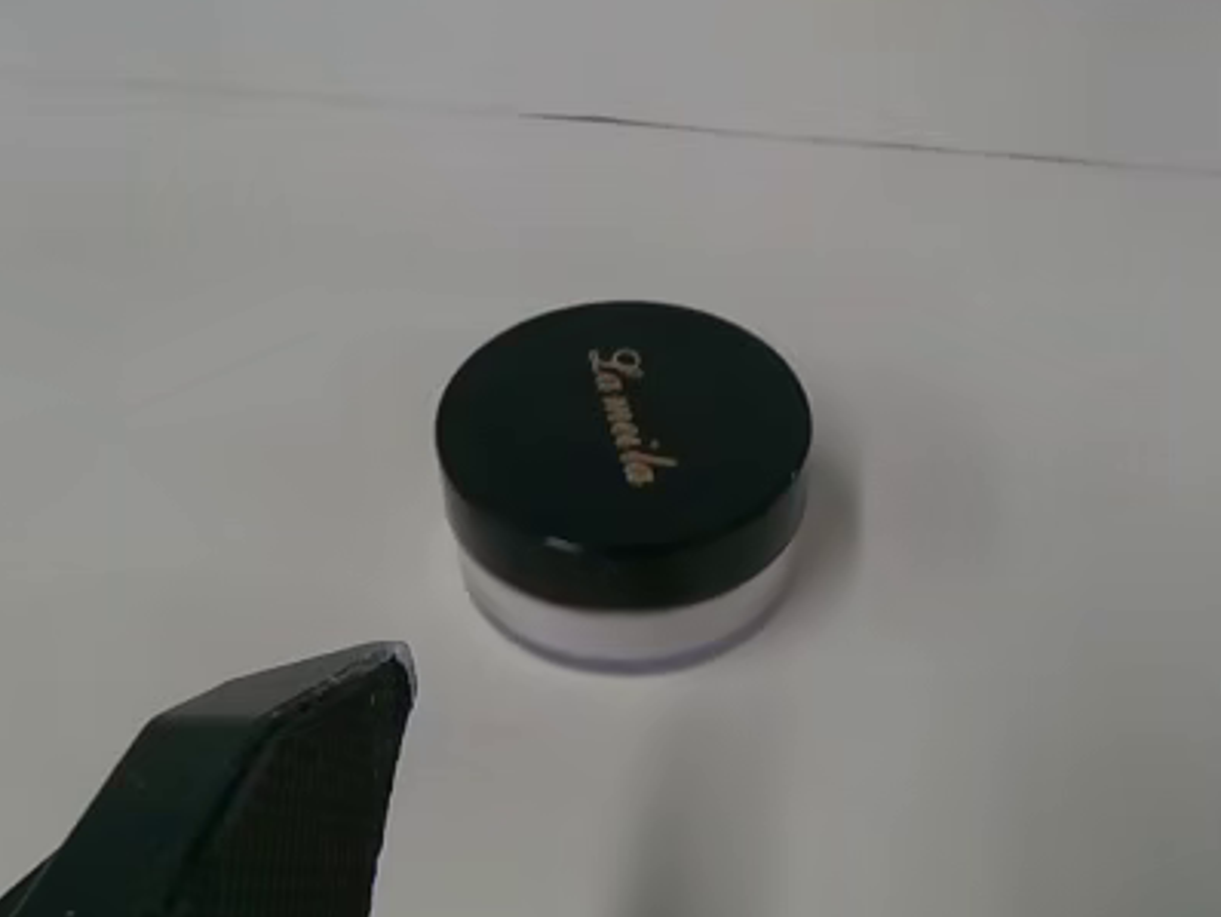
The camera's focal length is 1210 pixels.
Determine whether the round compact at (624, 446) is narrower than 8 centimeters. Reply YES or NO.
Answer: YES.
